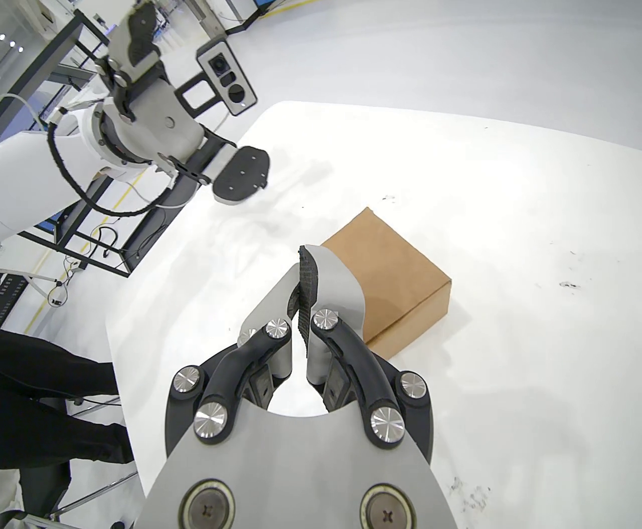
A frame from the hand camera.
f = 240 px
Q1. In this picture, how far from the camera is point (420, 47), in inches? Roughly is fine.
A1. 50 inches.

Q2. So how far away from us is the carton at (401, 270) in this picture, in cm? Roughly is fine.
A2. 17 centimeters.

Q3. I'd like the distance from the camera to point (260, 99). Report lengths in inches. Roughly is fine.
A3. 76 inches.

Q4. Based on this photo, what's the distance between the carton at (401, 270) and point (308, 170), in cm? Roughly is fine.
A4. 25 centimeters.

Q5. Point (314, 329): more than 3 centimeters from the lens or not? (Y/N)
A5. Y.

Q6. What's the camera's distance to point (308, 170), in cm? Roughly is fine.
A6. 36 centimeters.

